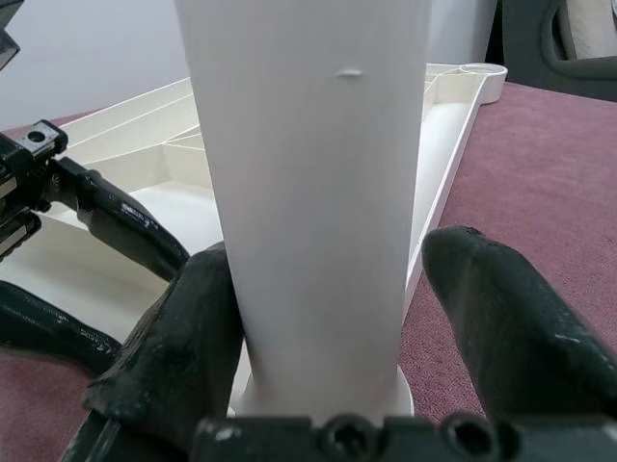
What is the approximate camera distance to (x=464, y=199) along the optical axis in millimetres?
274

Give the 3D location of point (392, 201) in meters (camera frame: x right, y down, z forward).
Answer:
(0.014, -0.004, 0.066)

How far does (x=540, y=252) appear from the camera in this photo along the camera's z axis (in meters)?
0.219

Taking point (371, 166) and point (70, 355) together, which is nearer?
point (371, 166)

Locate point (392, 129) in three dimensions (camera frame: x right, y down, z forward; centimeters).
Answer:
(1.3, -1.5, 6.1)

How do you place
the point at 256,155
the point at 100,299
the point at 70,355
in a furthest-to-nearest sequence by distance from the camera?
1. the point at 100,299
2. the point at 70,355
3. the point at 256,155

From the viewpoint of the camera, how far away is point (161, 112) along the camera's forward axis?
0.354 meters

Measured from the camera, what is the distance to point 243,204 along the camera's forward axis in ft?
0.213

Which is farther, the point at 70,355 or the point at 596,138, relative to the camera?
the point at 596,138

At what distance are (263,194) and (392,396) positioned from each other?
60 millimetres

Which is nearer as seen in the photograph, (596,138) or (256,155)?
(256,155)

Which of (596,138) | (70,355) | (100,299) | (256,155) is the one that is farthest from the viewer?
(596,138)

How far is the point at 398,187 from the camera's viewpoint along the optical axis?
0.066 meters

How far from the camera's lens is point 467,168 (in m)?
0.314

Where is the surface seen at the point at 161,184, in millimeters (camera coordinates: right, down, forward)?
(-117, -33, 307)

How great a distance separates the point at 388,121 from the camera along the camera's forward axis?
0.060m

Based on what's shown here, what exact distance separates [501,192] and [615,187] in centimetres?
8.4

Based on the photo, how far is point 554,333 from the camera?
0.058 meters

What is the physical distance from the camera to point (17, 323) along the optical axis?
4.78 inches

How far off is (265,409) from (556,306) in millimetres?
62

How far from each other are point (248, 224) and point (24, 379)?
146 mm

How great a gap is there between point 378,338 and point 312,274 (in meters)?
0.023

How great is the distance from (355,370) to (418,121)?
5.1 centimetres
